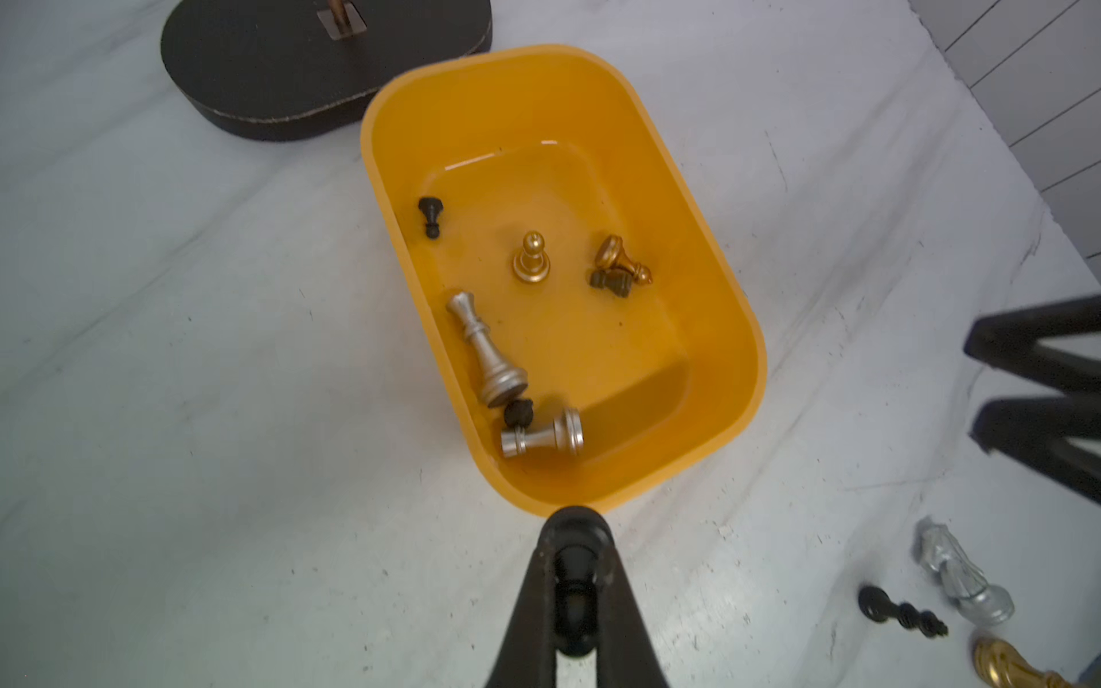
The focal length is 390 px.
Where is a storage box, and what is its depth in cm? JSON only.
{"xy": [537, 88], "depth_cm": 25.3}
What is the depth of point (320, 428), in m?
0.22
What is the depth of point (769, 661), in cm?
23.0
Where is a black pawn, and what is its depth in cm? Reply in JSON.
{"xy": [574, 590], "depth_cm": 8.4}
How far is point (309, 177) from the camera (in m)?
0.25
